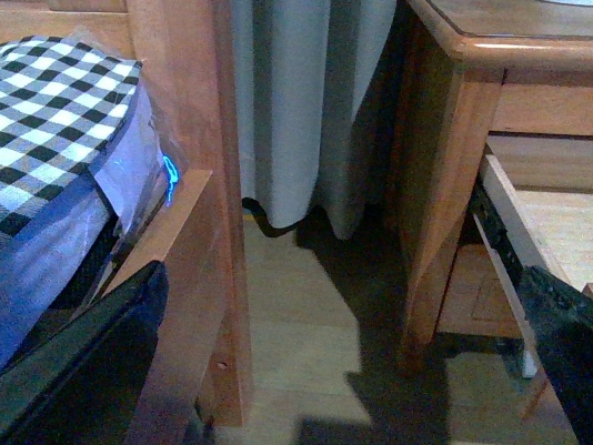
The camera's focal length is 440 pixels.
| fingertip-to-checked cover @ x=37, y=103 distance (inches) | 9.4 |
